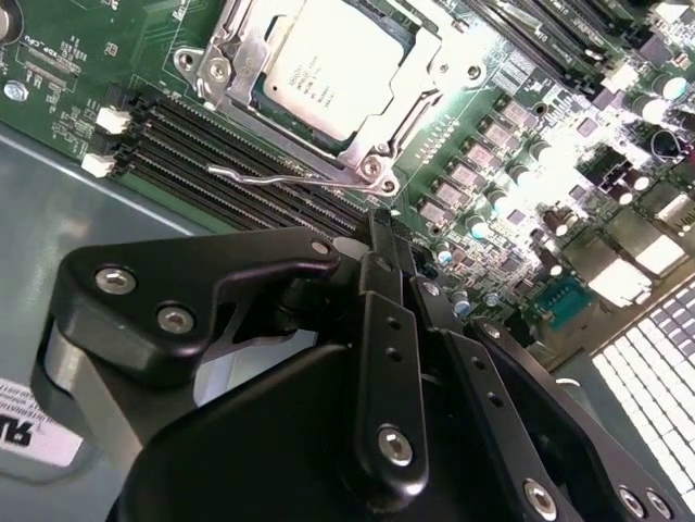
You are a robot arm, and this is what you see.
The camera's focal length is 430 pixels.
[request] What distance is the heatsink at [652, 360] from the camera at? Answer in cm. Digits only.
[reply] 17.3
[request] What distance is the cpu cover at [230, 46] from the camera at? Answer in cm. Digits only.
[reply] 15.4
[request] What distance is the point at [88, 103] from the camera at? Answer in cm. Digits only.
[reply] 17.0
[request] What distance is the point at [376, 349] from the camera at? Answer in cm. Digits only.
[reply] 8.4
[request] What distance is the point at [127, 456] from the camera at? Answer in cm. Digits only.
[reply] 6.5
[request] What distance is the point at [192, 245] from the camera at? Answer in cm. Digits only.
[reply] 9.1
